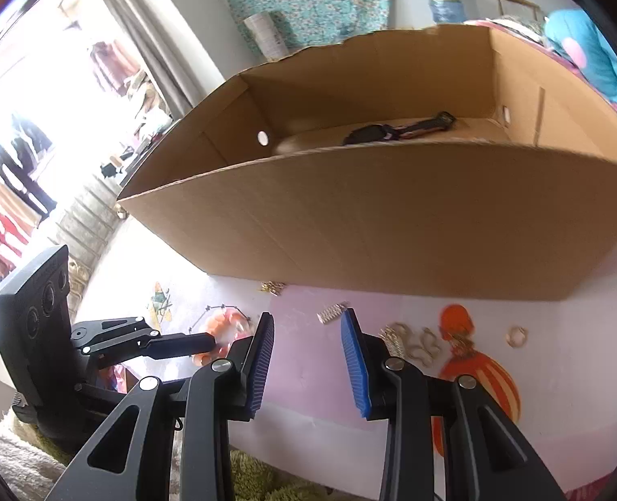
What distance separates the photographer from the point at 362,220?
0.10m

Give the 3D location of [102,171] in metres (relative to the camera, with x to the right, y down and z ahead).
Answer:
(-1.771, -0.699, 1.511)

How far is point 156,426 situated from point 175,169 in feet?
0.73

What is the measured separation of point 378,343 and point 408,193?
0.06m

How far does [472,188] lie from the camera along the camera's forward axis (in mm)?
70

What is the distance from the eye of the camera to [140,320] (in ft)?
0.54

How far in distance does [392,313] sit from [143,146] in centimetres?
181.1

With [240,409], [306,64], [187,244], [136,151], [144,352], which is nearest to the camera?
[240,409]

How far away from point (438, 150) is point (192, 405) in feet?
0.34

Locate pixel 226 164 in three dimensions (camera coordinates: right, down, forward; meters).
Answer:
(-0.094, -0.099, 0.263)

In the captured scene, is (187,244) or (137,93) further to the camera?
(137,93)

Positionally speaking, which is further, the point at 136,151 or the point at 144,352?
the point at 136,151

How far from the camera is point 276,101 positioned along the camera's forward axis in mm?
287

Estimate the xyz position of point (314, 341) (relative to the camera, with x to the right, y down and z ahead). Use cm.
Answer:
(0.4, 6.2, 16.1)

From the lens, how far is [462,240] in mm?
93

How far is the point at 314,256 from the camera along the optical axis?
5.57 inches

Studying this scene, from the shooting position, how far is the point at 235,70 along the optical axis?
58.97 inches

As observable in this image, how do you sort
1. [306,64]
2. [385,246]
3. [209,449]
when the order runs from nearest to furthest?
[209,449], [385,246], [306,64]

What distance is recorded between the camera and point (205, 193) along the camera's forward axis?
10.7 centimetres

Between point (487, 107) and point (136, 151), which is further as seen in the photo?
point (136, 151)

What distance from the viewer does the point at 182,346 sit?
16.0 cm

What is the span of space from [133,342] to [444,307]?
21.4 cm

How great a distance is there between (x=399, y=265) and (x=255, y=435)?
14.9 cm
